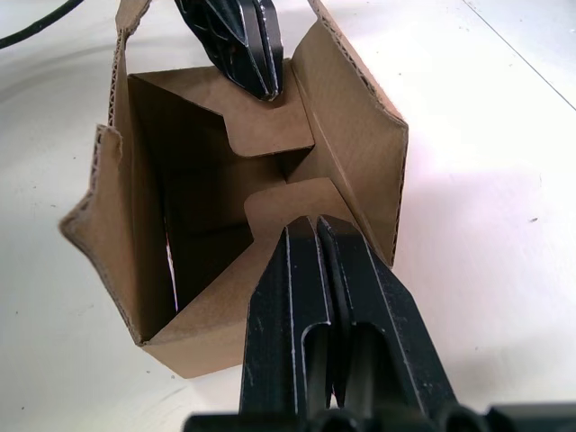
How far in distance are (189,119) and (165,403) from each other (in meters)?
0.11

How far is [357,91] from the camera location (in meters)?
0.10

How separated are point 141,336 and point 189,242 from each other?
0.201 ft

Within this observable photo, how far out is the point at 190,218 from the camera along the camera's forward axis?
152 mm

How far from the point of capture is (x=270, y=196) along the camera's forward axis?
0.12 m

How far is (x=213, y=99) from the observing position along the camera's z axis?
0.455ft

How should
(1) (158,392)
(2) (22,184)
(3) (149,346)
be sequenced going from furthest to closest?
(2) (22,184) > (1) (158,392) > (3) (149,346)

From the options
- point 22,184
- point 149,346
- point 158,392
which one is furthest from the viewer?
point 22,184

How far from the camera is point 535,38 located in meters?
0.26

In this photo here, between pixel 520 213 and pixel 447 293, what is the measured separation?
6.4 cm

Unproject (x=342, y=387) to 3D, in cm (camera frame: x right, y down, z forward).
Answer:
(0.9, 3.1, 6.4)

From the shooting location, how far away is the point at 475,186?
18.6 cm

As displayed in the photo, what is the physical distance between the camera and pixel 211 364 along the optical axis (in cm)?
12.1

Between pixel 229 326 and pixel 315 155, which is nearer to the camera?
pixel 229 326

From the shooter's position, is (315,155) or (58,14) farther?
(58,14)

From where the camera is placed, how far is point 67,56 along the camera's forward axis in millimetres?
220

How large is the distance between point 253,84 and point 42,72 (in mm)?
166

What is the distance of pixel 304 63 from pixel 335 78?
26mm

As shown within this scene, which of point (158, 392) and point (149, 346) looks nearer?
point (149, 346)

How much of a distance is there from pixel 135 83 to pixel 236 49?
0.04 meters

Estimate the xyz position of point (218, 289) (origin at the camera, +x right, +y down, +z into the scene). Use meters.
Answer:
(-0.020, 0.020, 0.099)

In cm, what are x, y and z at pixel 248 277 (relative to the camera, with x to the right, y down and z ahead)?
(-1.2, 1.7, 10.1)

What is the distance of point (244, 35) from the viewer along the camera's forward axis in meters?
0.13
